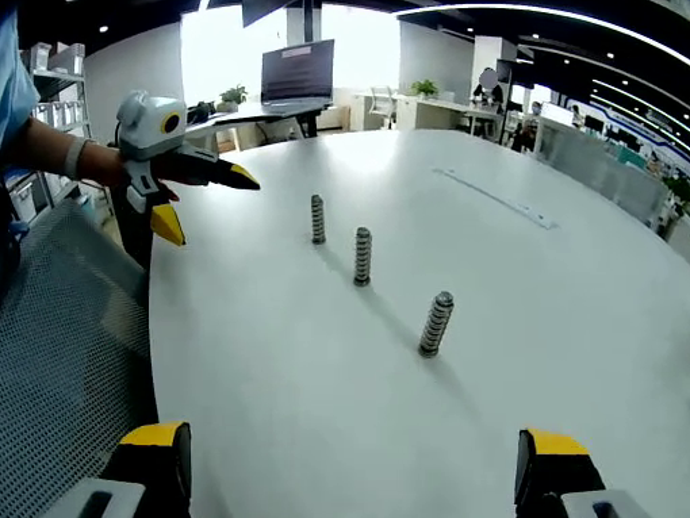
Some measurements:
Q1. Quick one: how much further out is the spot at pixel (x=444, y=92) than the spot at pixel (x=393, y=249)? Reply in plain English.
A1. Looks like 3538 millimeters.

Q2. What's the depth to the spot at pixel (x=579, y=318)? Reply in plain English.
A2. I'd estimate 236 millimeters.

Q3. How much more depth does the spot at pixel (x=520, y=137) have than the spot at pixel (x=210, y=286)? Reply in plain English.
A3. About 2996 millimeters.

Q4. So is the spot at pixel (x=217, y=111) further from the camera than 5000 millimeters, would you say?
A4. no

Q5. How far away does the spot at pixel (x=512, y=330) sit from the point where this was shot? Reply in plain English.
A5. 229 millimeters or so.

